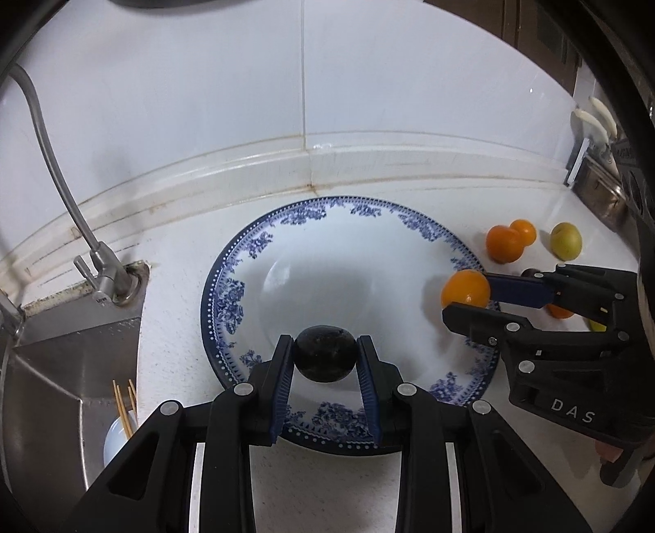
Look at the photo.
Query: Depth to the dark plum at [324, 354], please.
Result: 10.4 cm from the camera.
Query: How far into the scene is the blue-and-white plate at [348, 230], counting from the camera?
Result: About 21.6 cm from the camera.
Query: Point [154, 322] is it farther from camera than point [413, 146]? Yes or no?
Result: no
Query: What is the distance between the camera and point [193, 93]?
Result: Roughly 16.0 cm.
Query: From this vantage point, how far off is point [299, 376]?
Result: It's 13.5 cm away.
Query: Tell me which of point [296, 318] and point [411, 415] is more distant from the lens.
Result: Point [296, 318].
